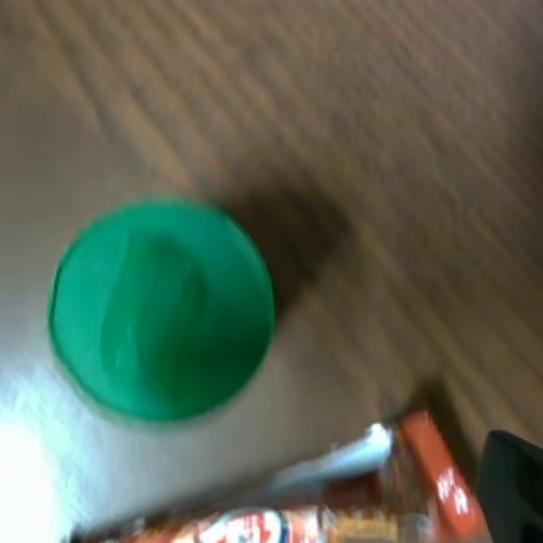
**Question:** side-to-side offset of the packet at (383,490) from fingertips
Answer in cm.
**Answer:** 7.2 right

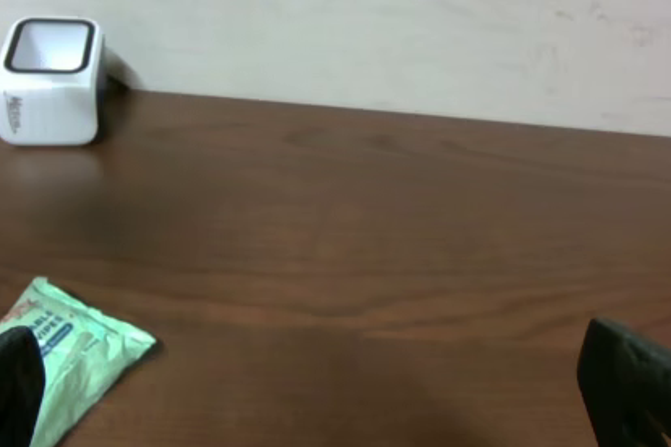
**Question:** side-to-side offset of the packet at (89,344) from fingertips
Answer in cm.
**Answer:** 10.8 left

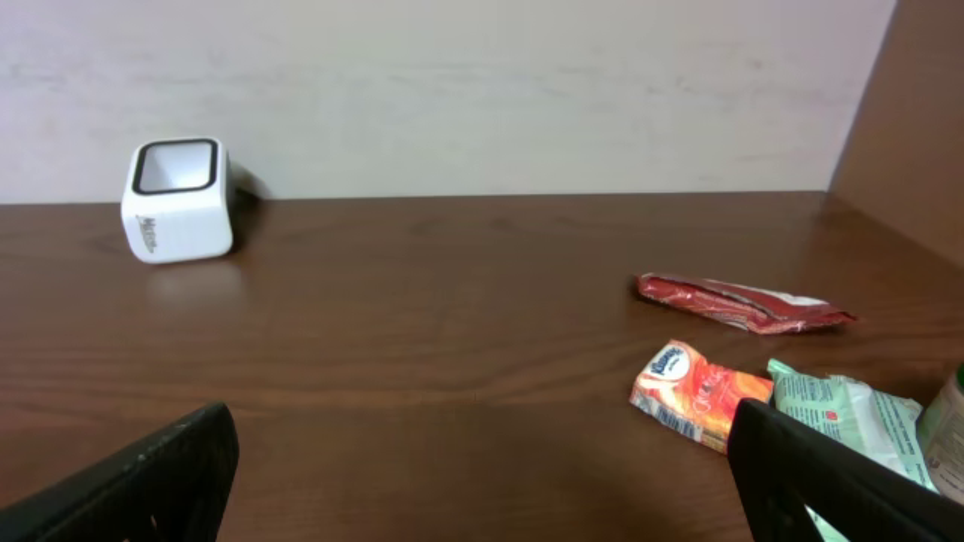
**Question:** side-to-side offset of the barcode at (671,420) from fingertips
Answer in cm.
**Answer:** 12.1 right

